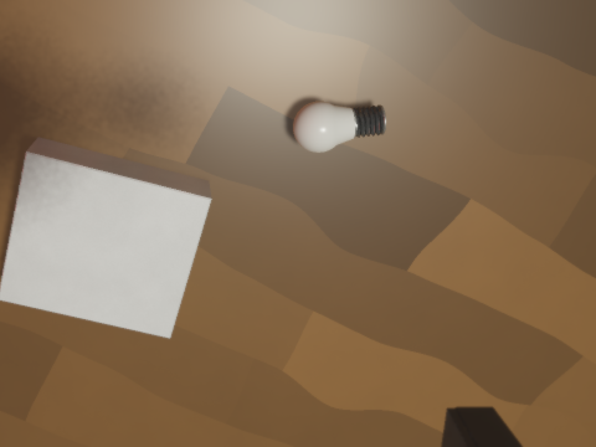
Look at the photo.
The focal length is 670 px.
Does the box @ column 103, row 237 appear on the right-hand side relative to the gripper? Nope.
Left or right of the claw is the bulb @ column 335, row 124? right
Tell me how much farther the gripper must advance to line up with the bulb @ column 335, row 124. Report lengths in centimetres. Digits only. 25.4
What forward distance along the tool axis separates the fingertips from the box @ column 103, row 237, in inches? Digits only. 9.5
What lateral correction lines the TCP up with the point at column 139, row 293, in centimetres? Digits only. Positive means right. -2.8
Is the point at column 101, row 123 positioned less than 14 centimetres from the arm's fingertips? Nope.
